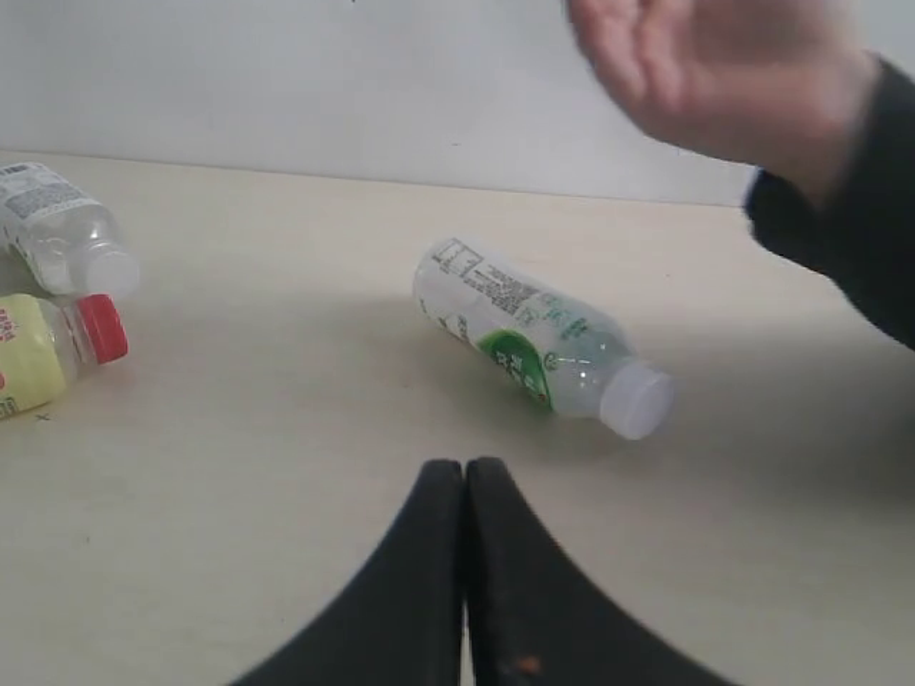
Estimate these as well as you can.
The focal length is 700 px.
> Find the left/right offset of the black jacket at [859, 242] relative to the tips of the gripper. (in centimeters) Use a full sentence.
The lateral shift required before the jaws line up with the black jacket at [859, 242] is 17.3 cm right.
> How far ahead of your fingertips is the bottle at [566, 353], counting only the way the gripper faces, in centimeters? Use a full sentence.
The forward distance from the fingertips along the gripper's pointing direction to the bottle at [566, 353] is 22.6 cm.
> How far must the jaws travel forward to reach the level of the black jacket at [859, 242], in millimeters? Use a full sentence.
Measured along the approach axis, the fingertips are short of the black jacket at [859, 242] by 192 mm.
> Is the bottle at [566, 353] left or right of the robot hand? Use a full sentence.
The lateral correction needed for the bottle at [566, 353] is to the right.
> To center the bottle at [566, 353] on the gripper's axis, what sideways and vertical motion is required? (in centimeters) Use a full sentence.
To center the bottle at [566, 353] on the tool axis, the gripper moves 5.8 cm right and 6.8 cm down.
